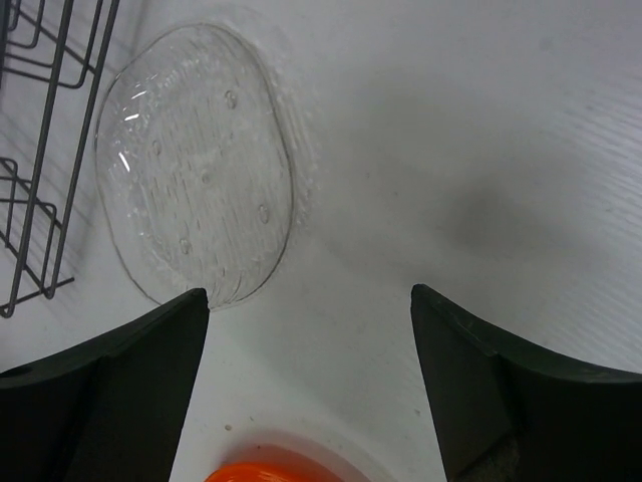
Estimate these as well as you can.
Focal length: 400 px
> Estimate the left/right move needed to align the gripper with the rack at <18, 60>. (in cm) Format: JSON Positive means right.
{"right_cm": -22.9}
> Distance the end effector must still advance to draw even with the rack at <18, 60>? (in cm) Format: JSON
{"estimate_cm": 22.4}
